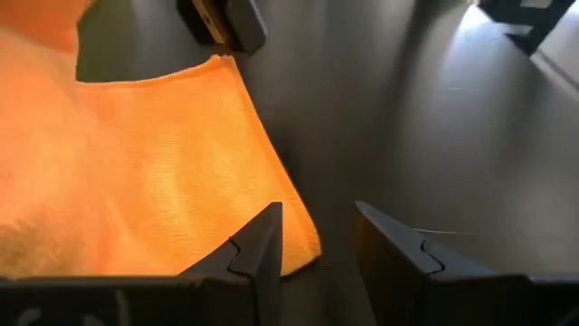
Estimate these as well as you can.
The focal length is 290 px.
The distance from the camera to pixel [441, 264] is 62 millimeters.
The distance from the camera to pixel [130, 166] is 154 millimeters.
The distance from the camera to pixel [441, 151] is 186 millimeters.
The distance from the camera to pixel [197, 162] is 160 millimeters.
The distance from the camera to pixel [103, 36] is 247 millimeters.
